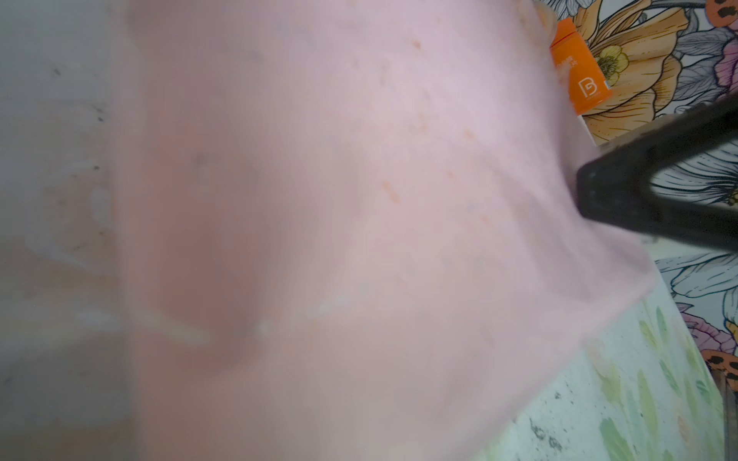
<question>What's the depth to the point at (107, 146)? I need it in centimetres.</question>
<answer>8.5</answer>
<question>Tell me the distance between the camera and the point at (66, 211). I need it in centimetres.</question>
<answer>7.6</answer>
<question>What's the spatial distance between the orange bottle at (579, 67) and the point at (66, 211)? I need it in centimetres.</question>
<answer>46.9</answer>
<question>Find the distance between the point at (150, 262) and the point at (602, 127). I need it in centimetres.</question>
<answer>65.2</answer>
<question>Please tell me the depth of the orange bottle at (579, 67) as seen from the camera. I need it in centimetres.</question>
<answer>32.1</answer>
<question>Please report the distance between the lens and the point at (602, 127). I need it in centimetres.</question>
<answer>46.3</answer>
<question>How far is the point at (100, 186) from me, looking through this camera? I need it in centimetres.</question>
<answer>8.1</answer>
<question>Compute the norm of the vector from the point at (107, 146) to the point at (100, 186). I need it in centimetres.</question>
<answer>1.4</answer>
